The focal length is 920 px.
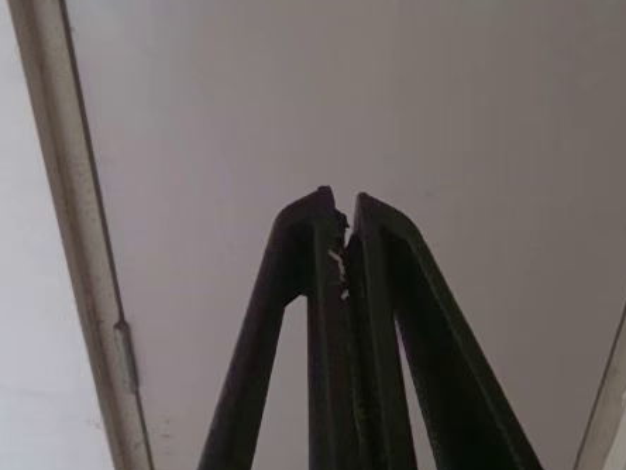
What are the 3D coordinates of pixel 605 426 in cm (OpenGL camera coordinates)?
(31.6, -20.8, -100.7)

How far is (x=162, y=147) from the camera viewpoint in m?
0.798

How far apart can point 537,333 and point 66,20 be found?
0.538m

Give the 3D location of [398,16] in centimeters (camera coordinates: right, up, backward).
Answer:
(6.4, 16.7, -71.3)

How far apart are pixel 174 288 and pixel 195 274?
0.031m

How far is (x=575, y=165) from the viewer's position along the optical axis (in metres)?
0.796

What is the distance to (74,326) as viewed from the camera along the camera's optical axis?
35.37 inches

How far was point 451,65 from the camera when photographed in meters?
0.740

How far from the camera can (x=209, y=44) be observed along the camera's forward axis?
734mm

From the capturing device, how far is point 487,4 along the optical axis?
2.318ft

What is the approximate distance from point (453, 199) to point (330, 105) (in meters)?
0.145

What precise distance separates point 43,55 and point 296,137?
0.220 meters

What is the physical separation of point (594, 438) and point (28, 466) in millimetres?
644

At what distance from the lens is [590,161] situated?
79.4cm

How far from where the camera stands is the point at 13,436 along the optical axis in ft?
3.329

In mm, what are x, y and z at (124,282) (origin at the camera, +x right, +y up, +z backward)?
(-187, -47, -899)

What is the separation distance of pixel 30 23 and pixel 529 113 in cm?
40.8

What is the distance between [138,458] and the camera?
3.544 feet
